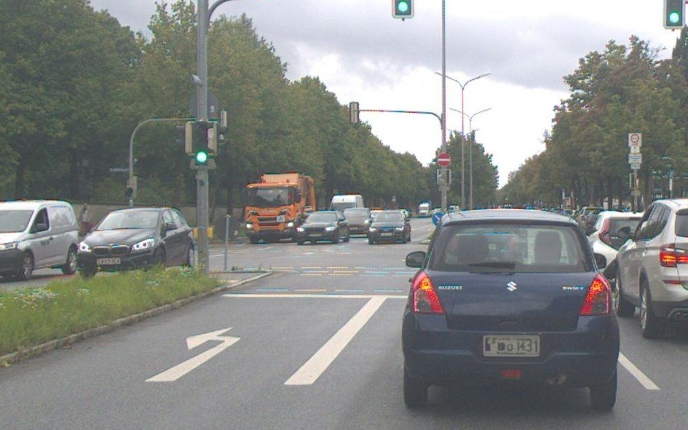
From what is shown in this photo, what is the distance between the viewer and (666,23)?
2349cm

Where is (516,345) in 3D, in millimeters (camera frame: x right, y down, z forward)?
(1246, 908, 8454)

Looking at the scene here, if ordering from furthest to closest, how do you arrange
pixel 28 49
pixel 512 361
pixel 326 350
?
pixel 28 49
pixel 326 350
pixel 512 361

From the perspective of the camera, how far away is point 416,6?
79.0 feet

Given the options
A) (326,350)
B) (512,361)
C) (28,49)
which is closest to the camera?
(512,361)

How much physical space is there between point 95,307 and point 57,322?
1.56 m

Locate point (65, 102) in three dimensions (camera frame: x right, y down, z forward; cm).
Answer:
(-1651, -641, 7298)

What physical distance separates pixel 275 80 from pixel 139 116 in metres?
12.3

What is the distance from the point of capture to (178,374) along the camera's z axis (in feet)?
36.2

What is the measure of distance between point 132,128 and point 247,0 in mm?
42042

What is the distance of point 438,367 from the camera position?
8.46m

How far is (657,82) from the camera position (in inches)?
2555

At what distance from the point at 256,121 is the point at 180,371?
55.6 metres

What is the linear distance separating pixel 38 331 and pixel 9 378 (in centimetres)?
190

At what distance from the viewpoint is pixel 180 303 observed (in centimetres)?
1820

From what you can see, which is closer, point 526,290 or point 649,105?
point 526,290

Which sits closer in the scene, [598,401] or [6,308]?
[598,401]

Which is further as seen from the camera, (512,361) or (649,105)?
(649,105)

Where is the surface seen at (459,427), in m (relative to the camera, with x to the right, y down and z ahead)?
(0.81, 1.43, 8.30)

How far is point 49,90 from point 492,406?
213ft

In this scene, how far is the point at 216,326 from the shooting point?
612 inches

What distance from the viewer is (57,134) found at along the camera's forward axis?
207 feet

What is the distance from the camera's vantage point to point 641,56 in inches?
2939
